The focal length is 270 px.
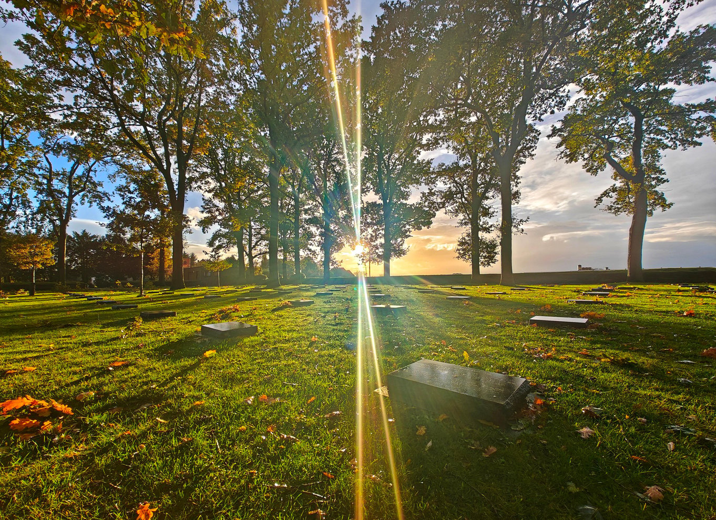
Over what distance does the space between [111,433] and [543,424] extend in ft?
12.2

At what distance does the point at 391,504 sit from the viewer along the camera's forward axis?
1.62 metres

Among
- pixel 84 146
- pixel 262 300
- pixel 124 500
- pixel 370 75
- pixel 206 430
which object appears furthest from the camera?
pixel 84 146

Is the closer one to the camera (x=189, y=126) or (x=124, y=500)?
(x=124, y=500)

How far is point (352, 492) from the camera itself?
5.64ft

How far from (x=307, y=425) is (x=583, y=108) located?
24.2m

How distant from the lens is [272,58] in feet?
59.8

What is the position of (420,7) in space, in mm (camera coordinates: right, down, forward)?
(3408, -13820, 14625)

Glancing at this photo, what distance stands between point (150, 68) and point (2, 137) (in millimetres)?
14461

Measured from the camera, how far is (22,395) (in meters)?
2.96

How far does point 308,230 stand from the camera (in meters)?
35.8

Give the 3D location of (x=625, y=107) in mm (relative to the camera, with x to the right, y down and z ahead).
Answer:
(18755, -10694, 18719)

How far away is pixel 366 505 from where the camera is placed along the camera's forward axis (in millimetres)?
1621

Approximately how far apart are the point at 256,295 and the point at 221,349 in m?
10.7

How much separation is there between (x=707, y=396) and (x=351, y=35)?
25.9 m

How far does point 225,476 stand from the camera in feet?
5.95

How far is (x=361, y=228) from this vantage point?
1366 inches

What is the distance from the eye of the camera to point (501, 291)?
573 inches

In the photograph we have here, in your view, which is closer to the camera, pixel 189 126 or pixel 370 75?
pixel 370 75

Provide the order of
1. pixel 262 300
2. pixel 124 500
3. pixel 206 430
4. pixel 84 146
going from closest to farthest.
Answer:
1. pixel 124 500
2. pixel 206 430
3. pixel 262 300
4. pixel 84 146

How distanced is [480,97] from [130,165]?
29.9m

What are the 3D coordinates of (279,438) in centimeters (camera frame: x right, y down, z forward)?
(-65, 150, 223)

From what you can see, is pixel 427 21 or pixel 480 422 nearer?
pixel 480 422
